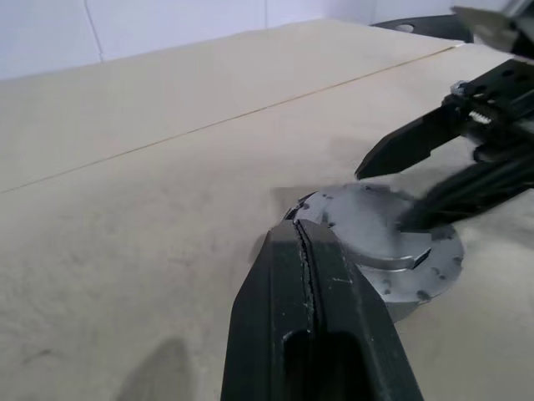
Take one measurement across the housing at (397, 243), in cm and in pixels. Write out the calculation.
Actual size ≈ 8.6 cm
Endpoints: (333, 186), (447, 289)
Size in pixels = √((447 - 333)² + (289 - 186)²) = 154 px
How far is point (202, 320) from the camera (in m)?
0.187
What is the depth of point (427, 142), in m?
0.208
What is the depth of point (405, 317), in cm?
19.1
